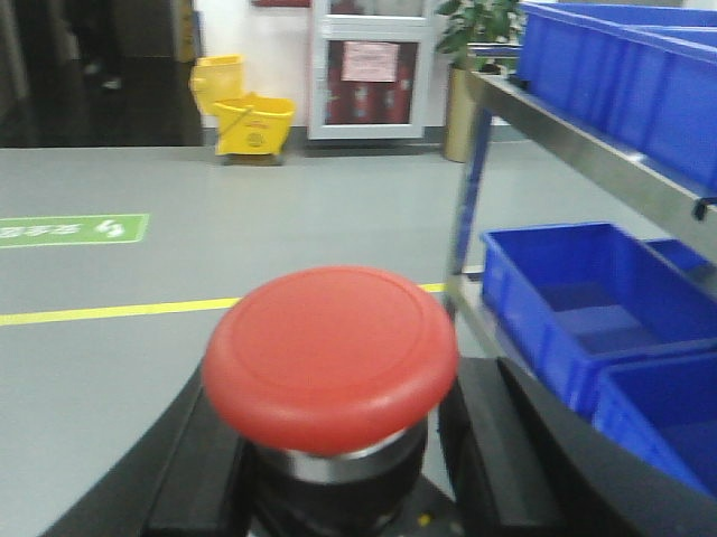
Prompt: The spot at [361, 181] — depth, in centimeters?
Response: It's 305.5 centimeters away.

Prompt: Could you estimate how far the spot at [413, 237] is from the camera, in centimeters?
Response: Estimated at 250.0 centimeters.

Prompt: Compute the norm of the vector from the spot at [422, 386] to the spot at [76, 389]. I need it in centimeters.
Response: Somewhere around 171.6 centimeters.

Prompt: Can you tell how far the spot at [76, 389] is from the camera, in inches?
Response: The spot at [76, 389] sits about 61.4 inches away.

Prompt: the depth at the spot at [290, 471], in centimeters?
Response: 8.6 centimeters from the camera.

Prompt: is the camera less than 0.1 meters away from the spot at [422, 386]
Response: yes

